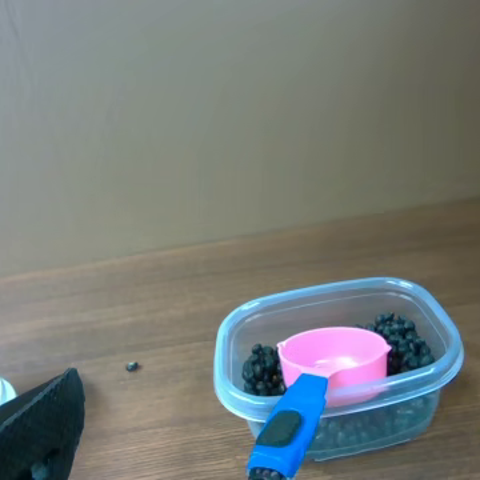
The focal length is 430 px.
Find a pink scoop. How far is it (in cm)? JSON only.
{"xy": [339, 354], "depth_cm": 30.4}
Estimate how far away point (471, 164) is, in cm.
63.6
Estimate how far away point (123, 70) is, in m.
0.524
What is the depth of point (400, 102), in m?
0.584
